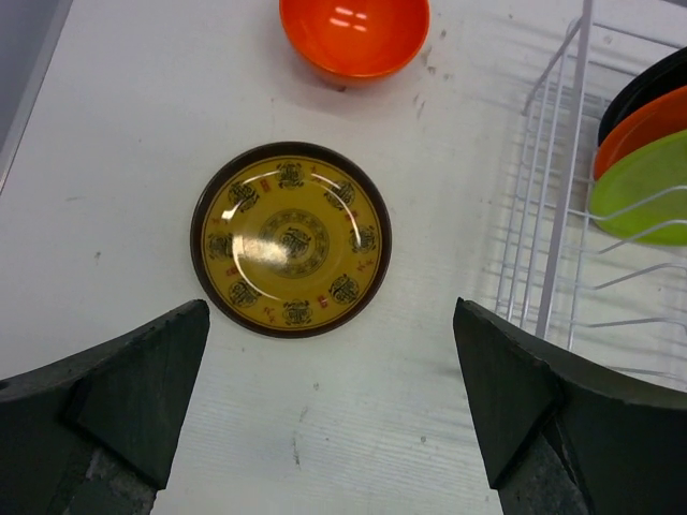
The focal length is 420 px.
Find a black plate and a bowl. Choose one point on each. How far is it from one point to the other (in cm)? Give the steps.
Black plate: pixel (667, 75), depth ≈ 27.8 cm
Bowl: pixel (356, 42), depth ≈ 34.2 cm
Difference across the image ≈ 21.5 cm
Depth difference = 34.2 - 27.8 = 6.4 cm
Total distance = √(difference across the image² + depth difference²) = √(21.5² + 6.4²) = 22.4 cm
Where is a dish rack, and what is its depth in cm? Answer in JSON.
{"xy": [597, 294], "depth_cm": 35.7}
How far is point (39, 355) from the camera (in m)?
0.30
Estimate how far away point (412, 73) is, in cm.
36.6
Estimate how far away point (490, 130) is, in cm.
36.7
